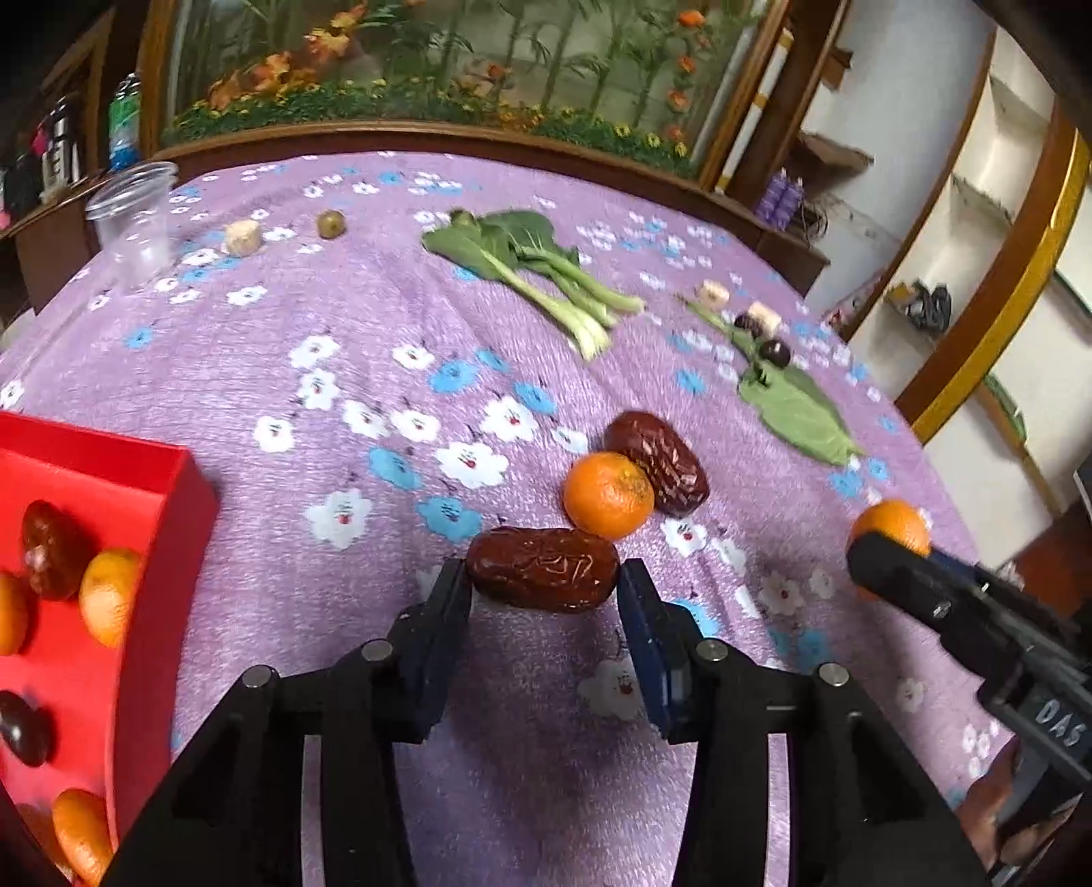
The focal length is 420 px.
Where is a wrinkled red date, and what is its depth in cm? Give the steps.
Position in the image: (559, 571)
Edges: (540, 609), (543, 530)
Size in the image = sqrt((543 - 540)^2 + (609 - 530)^2) = 79 px
Physical size ≈ 2.4 cm
Distance from the camera = focal length * physical size / size in the image = 420 * 2.4 / 79 = 12.8 cm
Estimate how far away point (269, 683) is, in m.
0.061
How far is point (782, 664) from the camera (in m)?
0.142
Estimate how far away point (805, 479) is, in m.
0.225
